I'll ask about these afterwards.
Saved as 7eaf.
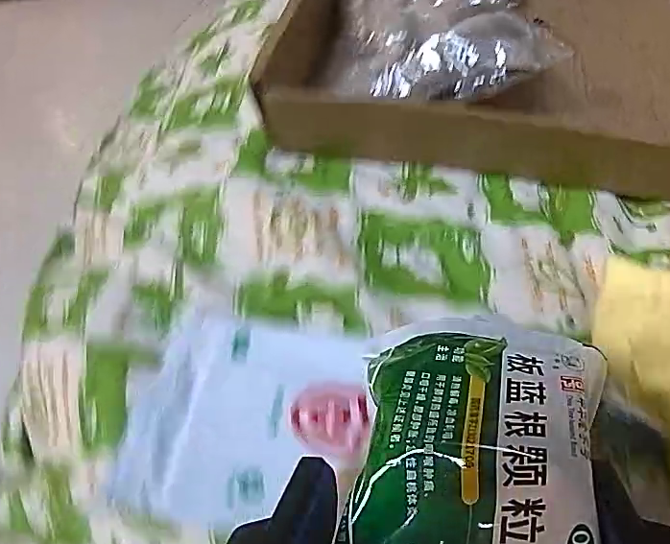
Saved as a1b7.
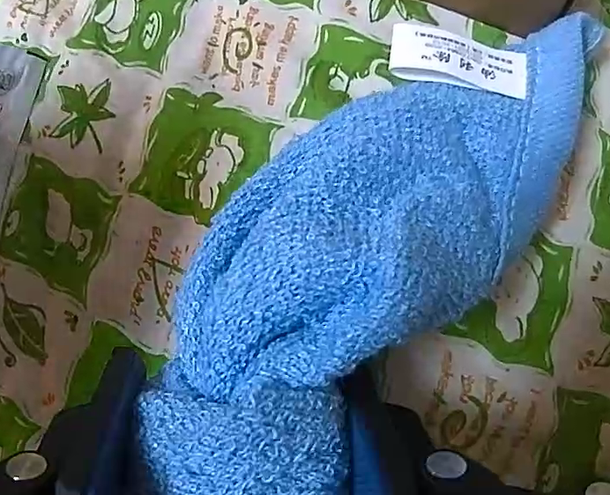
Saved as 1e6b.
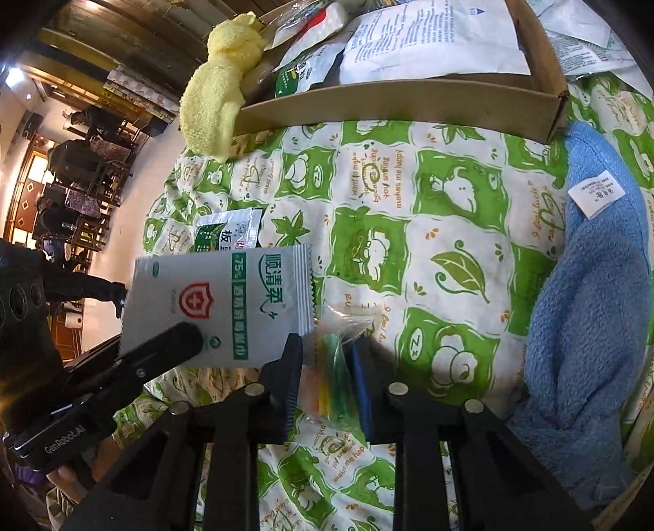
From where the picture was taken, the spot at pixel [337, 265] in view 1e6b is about 0.130 m away.
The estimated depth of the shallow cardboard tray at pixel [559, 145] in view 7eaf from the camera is 0.196 m.
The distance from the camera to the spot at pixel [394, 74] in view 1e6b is 0.096 m.
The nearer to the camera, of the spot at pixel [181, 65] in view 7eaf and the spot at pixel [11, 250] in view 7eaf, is the spot at pixel [181, 65] in view 7eaf.
